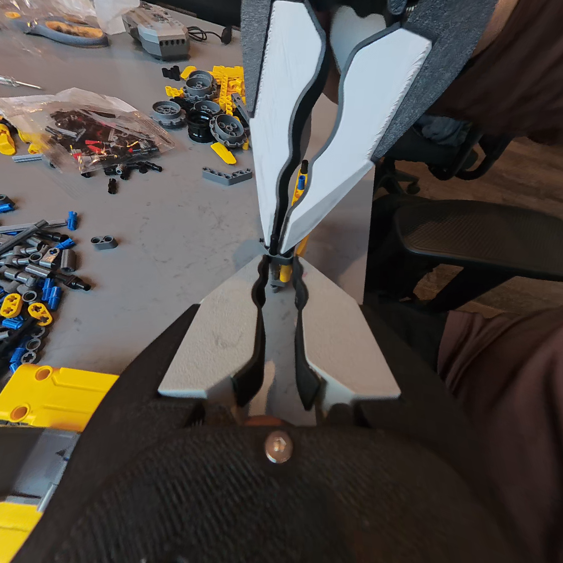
Find the real distance, not the image one, between the spot at [122, 171] and the spot at [93, 98]. No need to be exact. Use a full sentence.

The 3D distance between the spot at [122, 171] and the spot at [93, 98] comes to 11 cm.

Estimate the true distance between the spot at [0, 119] and the spot at [195, 84]. No need to be exact. Use a full sentence.

The spot at [195, 84] lies at a distance from the spot at [0, 119] of about 20 cm.

distance camera the spot at [122, 171]
No need to be exact. Tell me briefly.

The camera depth at the spot at [122, 171] is 22 cm.

